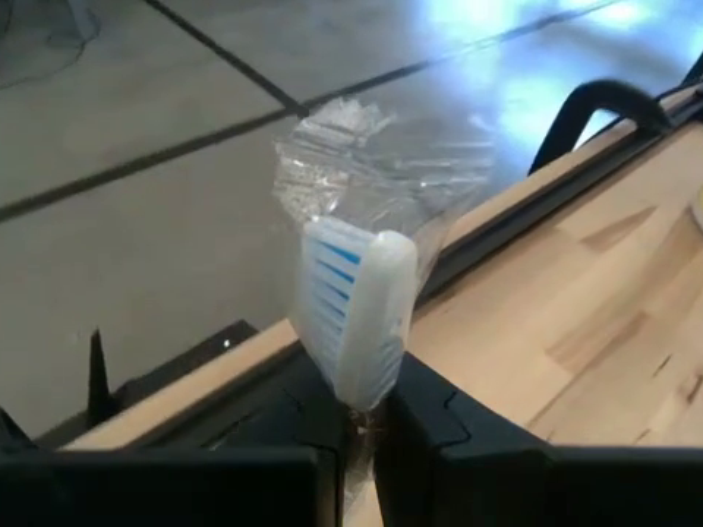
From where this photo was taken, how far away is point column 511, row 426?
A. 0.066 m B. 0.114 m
A. 0.066 m
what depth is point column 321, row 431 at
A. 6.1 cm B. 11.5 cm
A. 6.1 cm
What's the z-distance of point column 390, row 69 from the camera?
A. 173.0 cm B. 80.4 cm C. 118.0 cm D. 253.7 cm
D. 253.7 cm
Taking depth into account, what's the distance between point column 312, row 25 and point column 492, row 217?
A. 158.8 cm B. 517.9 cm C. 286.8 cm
C. 286.8 cm
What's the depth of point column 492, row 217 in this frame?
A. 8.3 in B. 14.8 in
B. 14.8 in
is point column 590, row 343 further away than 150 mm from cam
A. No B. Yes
B. Yes
